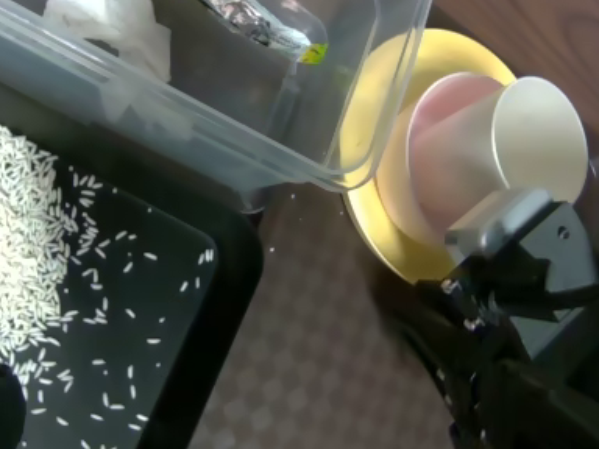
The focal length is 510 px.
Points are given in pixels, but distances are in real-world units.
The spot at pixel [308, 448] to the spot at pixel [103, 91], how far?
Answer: 23.4 centimeters
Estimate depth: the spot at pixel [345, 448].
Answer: 32.0 centimeters
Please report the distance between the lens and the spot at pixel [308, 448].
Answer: 30.7 centimeters
